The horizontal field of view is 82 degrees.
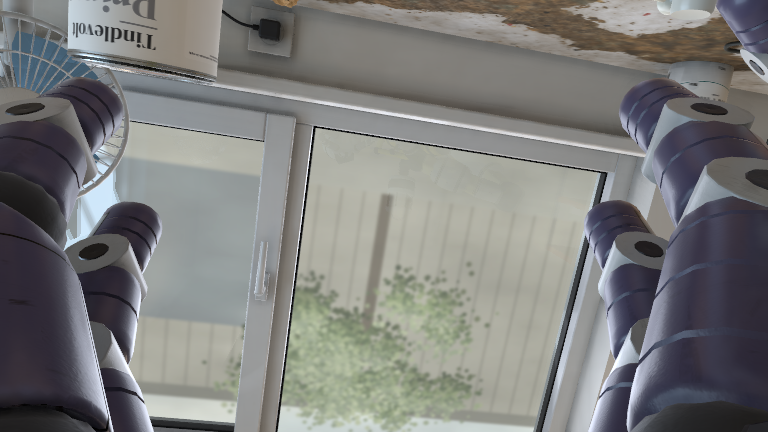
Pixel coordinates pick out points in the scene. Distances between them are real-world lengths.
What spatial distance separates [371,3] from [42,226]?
29.14 inches

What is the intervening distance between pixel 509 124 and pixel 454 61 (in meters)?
0.17

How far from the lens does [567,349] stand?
1.19m

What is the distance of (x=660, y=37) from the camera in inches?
26.75

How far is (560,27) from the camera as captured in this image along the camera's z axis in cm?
71.1

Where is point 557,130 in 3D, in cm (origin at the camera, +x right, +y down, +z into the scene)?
(35.7, -17.6, 90.4)

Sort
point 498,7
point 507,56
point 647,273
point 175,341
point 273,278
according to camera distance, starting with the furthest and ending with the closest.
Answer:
point 175,341 → point 273,278 → point 507,56 → point 498,7 → point 647,273

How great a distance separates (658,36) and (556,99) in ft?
0.92

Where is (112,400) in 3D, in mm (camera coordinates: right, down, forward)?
(-76, 51, 122)

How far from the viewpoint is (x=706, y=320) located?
0.07m

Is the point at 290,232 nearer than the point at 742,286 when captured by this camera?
No

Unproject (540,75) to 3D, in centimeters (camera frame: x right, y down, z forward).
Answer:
(33.4, -30.0, 93.8)

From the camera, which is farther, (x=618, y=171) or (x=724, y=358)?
(x=618, y=171)

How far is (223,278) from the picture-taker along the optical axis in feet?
9.08

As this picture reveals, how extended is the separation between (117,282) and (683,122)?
0.677ft

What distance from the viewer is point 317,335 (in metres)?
2.90

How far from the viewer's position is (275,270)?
3.412 ft

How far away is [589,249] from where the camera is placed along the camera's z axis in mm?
1148

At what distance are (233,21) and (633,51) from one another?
2.464 feet

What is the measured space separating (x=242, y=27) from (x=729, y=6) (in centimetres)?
83.8

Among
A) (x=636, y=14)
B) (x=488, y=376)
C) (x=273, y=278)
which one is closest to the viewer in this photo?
(x=636, y=14)

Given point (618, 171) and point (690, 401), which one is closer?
point (690, 401)

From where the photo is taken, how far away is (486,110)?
94.3 cm
